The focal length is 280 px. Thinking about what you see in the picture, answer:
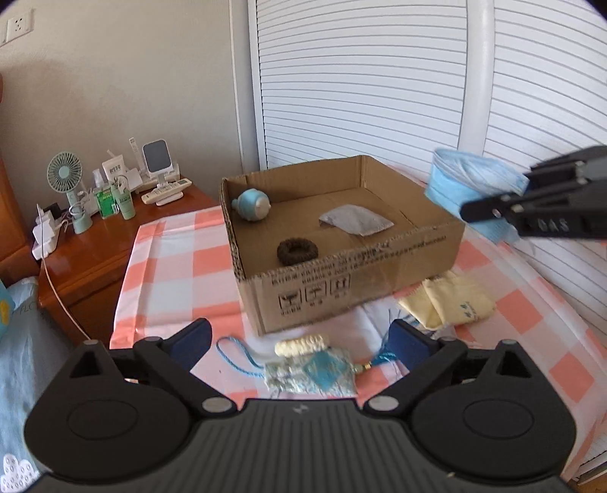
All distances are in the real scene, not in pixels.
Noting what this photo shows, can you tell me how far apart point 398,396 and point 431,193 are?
200 millimetres

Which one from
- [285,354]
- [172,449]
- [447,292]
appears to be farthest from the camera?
[447,292]

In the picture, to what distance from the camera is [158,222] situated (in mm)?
461

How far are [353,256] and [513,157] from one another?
376mm

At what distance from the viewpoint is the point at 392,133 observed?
22.84 inches

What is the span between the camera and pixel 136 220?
58.5 centimetres

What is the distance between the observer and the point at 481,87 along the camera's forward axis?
340 millimetres

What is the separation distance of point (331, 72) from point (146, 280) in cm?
64.4

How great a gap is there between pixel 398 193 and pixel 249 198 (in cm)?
22.0

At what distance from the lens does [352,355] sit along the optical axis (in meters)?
0.250

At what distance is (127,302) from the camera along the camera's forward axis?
30.8cm

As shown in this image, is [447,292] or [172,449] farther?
[447,292]

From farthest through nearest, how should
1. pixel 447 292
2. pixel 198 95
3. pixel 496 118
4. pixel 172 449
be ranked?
pixel 198 95
pixel 496 118
pixel 447 292
pixel 172 449

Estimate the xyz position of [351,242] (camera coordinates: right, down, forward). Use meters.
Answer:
(0.064, -0.015, 0.351)

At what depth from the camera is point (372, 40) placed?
48.5cm

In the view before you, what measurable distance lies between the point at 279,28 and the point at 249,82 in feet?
0.840

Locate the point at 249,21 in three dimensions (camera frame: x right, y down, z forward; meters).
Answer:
(-0.174, -0.807, 0.717)

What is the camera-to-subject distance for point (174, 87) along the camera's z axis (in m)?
0.735

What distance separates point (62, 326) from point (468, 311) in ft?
2.389

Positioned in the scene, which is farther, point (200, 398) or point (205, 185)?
point (205, 185)

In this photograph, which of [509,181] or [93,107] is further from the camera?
[93,107]

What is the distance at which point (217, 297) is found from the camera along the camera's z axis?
31.7cm

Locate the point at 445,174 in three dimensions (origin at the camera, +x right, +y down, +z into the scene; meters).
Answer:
(0.115, -0.063, 0.195)
